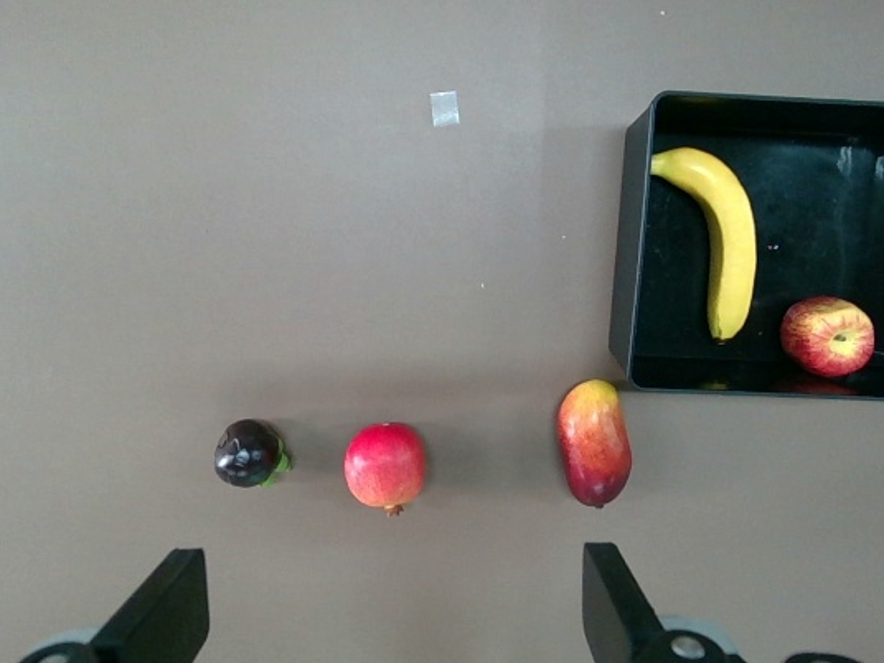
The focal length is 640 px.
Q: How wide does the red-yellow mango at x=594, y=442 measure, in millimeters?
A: about 64 millimeters
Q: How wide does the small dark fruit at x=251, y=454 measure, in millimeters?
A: about 66 millimeters
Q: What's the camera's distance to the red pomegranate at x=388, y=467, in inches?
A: about 23 inches
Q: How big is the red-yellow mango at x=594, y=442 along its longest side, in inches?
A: about 4 inches
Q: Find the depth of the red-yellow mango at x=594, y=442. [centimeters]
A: about 59 centimeters
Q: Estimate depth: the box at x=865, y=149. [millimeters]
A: about 598 millimeters
